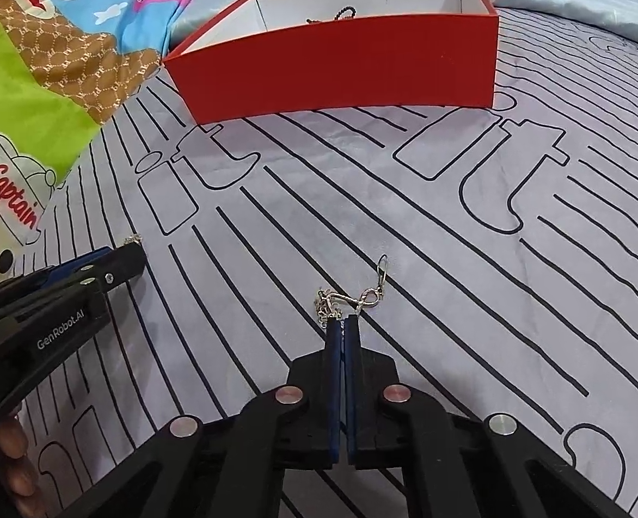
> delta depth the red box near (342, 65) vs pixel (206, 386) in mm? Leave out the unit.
44
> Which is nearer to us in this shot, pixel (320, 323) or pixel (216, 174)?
pixel (320, 323)
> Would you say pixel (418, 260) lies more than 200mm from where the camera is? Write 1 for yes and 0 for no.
0
